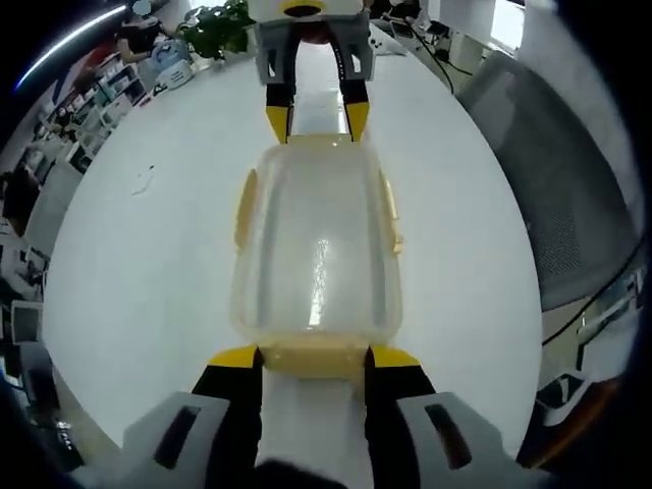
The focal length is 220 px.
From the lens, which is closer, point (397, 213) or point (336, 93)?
point (397, 213)

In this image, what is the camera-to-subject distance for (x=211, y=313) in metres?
0.181

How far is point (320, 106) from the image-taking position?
290mm

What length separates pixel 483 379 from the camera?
5.19 inches

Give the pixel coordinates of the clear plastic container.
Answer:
[316, 245]

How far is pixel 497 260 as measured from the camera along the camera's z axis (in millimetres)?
175

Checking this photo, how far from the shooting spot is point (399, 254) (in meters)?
0.188

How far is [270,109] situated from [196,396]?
212mm

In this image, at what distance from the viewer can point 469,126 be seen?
26.2 cm

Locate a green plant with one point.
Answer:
(219, 25)

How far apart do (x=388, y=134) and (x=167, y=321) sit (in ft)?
1.154

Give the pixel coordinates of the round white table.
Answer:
(132, 265)

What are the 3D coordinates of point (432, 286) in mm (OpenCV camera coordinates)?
(99, 35, 174)

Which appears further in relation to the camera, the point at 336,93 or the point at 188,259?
the point at 336,93

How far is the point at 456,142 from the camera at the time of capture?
0.244 metres

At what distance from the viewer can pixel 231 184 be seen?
0.238m

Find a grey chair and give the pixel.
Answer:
[571, 183]

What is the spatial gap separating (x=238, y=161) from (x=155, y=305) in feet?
0.681

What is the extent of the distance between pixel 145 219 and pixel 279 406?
0.984ft

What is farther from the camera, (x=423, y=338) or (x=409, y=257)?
(x=409, y=257)

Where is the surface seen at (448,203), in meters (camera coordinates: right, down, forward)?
(0.140, -0.049, 0.205)
